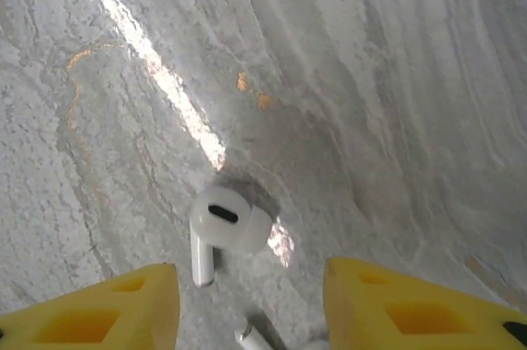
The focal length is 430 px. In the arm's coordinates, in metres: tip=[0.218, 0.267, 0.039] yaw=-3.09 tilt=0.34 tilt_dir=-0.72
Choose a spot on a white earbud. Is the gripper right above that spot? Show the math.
White earbud: at (226, 222)
Where the gripper would land: (273, 227)
Error right in the picture: about -0.012 m
Error up in the picture: about 0.003 m
Picture right, in the arm's axes = (cos(yaw), sin(yaw)) = (cos(-3.09), sin(-3.09)) = (-0.999, -0.052)
Picture up, in the arm's axes = (-sin(yaw), cos(yaw)) = (0.052, -0.999)
Move = error right * picture right + error up * picture up = -0.012 * (-0.999, -0.052) + 0.003 * (0.052, -0.999) = (0.012, -0.002) m
New position = tip + move = (0.218, 0.267) + (0.012, -0.002) = (0.230, 0.265) m
Distance to move = sqrt(0.012^2 + (-0.002)^2) = 0.012 m
Lined up (within 0.02 m)? 0.012 < 0.02, so yes
